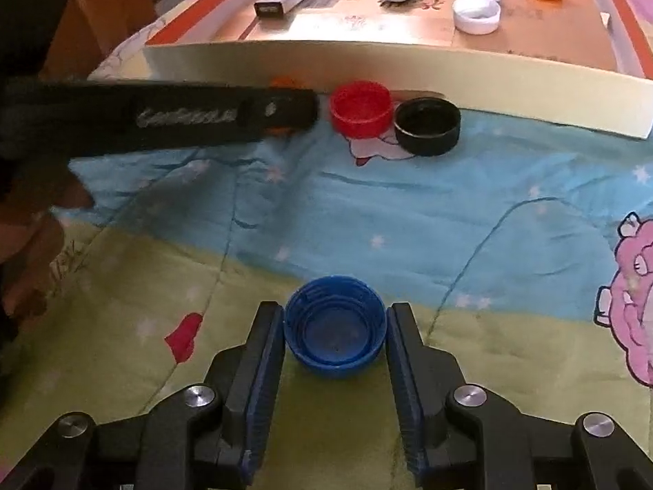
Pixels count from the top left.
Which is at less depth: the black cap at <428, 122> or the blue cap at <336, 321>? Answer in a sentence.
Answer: Depth-wise, of the black cap at <428, 122> and the blue cap at <336, 321>, the nearer is the blue cap.
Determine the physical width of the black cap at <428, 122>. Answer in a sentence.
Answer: The estimated width of the black cap at <428, 122> is 30 mm.
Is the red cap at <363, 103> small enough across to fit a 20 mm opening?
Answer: no
